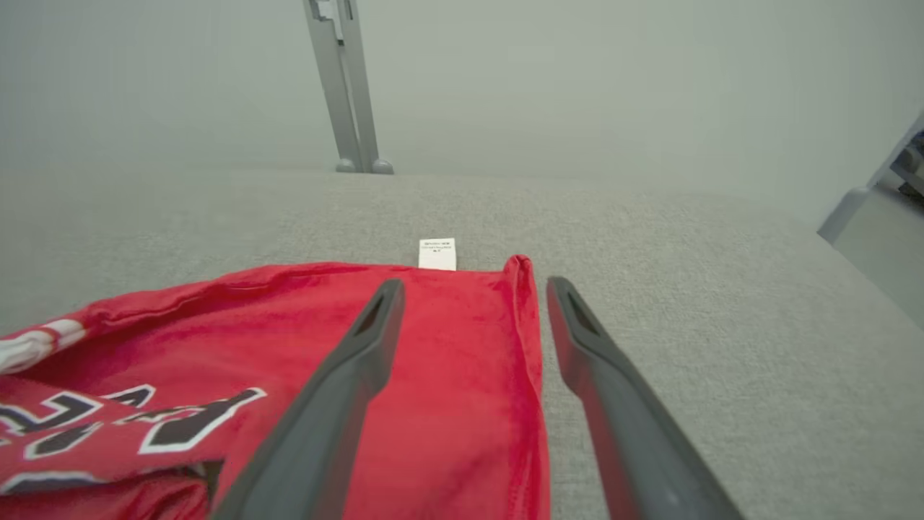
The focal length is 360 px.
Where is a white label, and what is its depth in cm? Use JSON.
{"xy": [437, 248], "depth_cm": 26.2}
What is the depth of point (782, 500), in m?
0.16
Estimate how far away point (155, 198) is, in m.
0.33
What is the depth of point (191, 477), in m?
0.12
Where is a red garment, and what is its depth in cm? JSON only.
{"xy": [164, 388], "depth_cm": 17.7}
